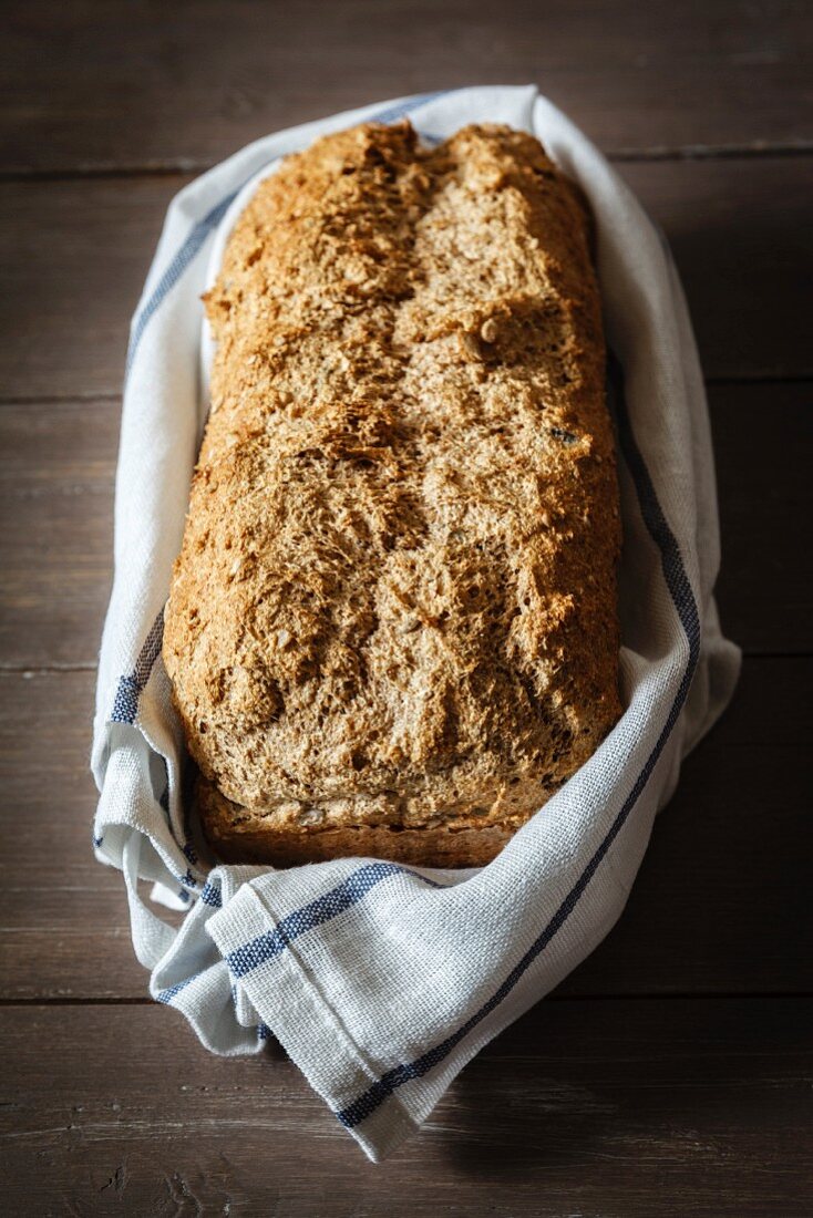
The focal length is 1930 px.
The distance between the camera and the white kitchen towel comes out to 0.604 m.
Looking at the spot at pixel [401, 569] and the spot at pixel [730, 420], the camera sits closer to the spot at pixel [401, 569].
Straight-line distance, the loaf of bread @ [401, 506] to the spot at pixel [548, 936]: 0.145 m.
The distance between the camera and the loaf of bread @ [401, 506] comes out to 0.621 m.
